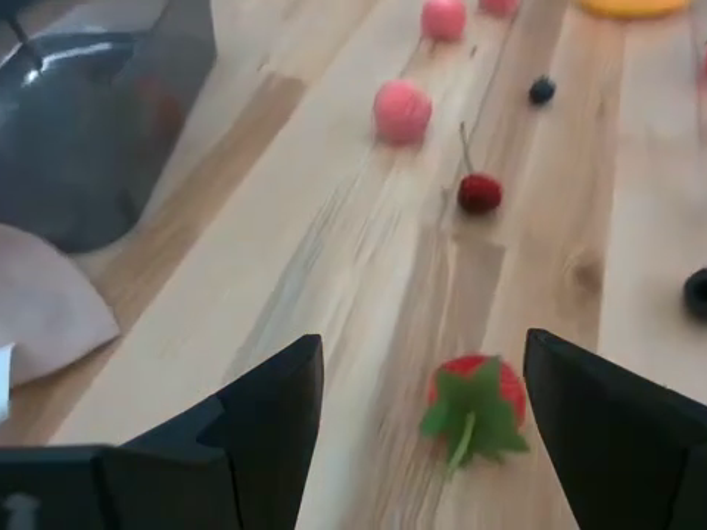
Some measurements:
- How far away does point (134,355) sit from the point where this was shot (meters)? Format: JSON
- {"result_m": 0.185}
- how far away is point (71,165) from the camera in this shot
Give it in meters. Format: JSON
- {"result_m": 0.180}
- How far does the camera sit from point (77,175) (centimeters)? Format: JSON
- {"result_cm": 18.4}
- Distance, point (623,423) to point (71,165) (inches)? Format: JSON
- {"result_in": 7.6}
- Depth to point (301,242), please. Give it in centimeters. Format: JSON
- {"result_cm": 21.7}
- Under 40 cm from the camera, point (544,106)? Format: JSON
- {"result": true}
